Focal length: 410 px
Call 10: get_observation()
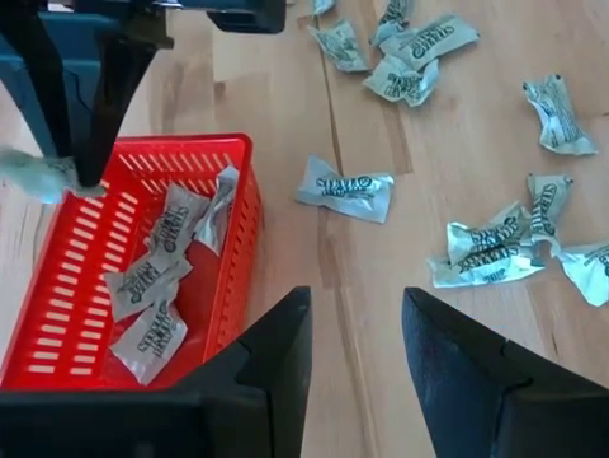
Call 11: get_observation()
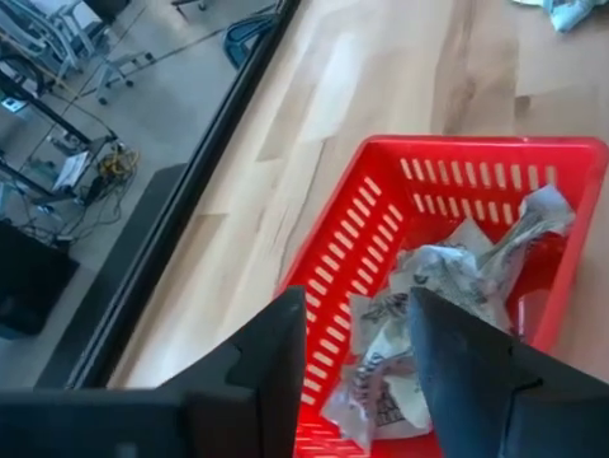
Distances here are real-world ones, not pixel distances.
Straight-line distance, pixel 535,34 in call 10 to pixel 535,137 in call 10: 8.0 cm.
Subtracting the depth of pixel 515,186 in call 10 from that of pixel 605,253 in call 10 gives -3.5 cm.
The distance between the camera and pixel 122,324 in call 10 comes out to 26.0 cm.
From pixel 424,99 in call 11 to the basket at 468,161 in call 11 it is 13.1 cm.
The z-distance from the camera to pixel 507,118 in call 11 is 24.8 cm.
